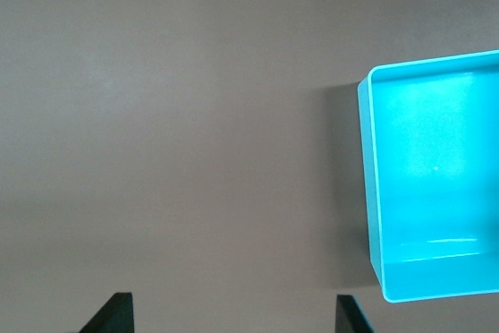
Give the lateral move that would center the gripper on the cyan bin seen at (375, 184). 164mm right.
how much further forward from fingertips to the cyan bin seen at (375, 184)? 293mm.
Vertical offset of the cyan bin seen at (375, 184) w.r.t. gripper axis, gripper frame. 14mm up.
